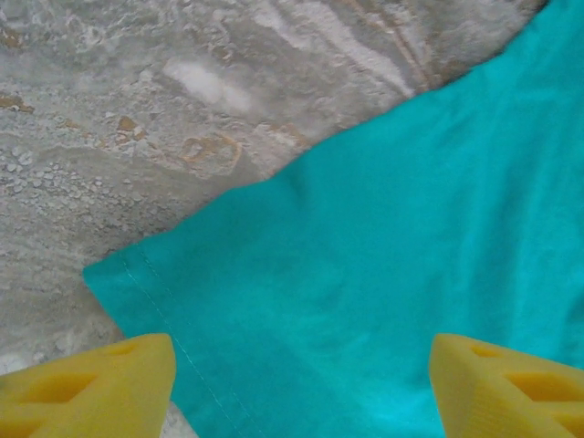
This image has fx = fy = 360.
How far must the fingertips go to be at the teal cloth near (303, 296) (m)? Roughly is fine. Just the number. 0.05
